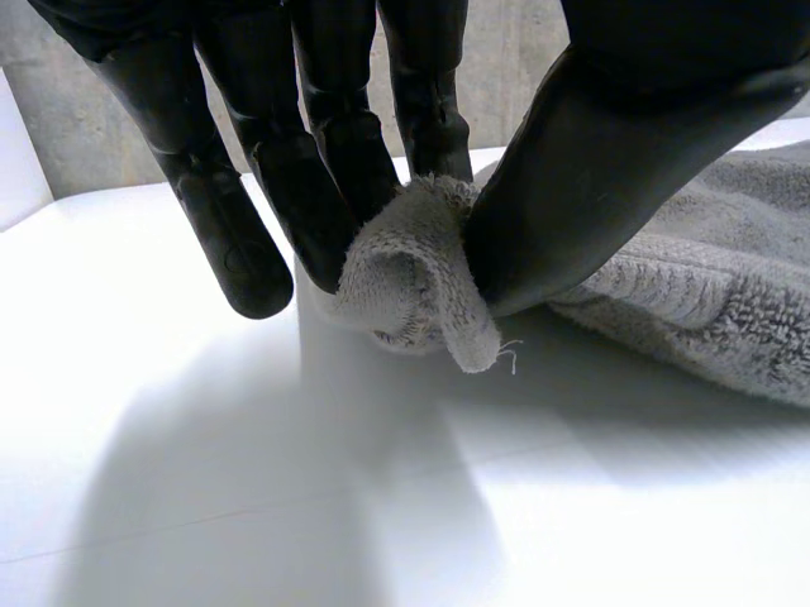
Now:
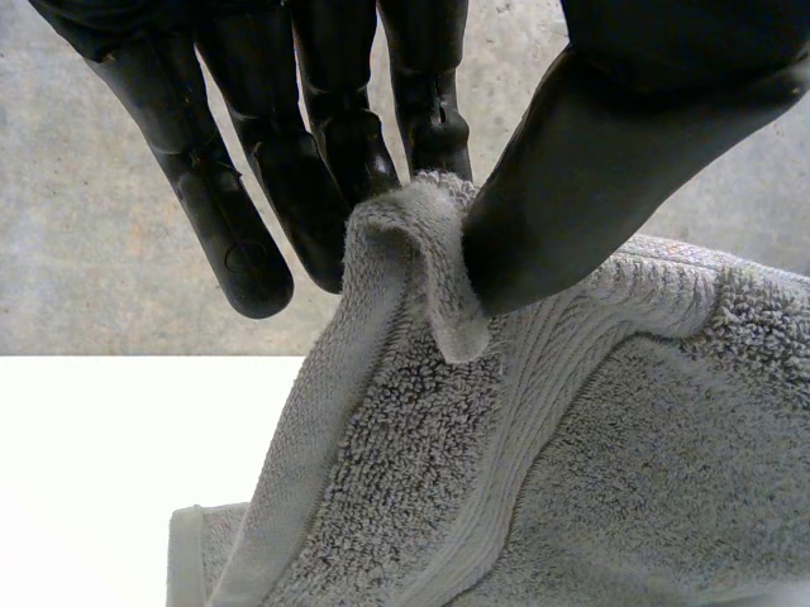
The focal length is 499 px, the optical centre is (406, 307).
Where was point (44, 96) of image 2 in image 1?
out of view
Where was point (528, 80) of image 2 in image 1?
out of view
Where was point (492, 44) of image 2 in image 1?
out of view
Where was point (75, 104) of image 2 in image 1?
out of view
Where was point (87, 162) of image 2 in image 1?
out of view
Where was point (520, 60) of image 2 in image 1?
out of view
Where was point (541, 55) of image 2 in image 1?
out of view
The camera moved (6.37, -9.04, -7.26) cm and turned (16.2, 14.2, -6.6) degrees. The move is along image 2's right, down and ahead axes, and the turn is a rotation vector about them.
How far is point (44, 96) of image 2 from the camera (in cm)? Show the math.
In image 1: out of view, so can't triangulate
Estimated depth ≈ 56.3 cm
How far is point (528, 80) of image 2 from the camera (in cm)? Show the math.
In image 1: out of view, so can't triangulate
Estimated depth ≈ 81.5 cm
